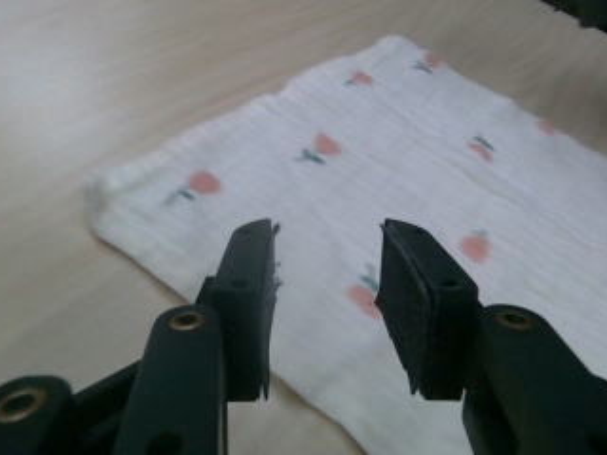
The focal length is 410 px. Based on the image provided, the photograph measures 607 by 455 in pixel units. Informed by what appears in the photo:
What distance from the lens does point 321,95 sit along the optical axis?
266 mm

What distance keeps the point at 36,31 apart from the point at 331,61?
7.47 inches

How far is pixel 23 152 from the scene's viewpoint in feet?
0.614

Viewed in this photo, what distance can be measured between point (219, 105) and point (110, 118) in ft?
0.197

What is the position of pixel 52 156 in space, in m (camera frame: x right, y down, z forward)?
(-0.120, -0.034, 0.189)

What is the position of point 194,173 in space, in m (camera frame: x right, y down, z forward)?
(-0.054, -0.027, 0.203)

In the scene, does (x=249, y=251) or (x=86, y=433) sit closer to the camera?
(x=86, y=433)

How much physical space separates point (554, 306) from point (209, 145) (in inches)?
7.52

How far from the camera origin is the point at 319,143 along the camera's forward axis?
0.237 metres

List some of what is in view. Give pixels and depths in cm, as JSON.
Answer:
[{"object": "cloth", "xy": [456, 190], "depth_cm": 23.9}]

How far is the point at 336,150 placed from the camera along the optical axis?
0.237 m

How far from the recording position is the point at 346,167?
9.05 inches

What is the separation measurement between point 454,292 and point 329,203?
13.9 cm

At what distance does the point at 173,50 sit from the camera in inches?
10.27

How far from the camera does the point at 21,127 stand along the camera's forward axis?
19.5 cm

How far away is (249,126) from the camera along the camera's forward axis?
0.764 ft

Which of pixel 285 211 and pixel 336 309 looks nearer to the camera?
pixel 336 309

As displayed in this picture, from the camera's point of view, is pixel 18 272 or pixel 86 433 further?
pixel 18 272
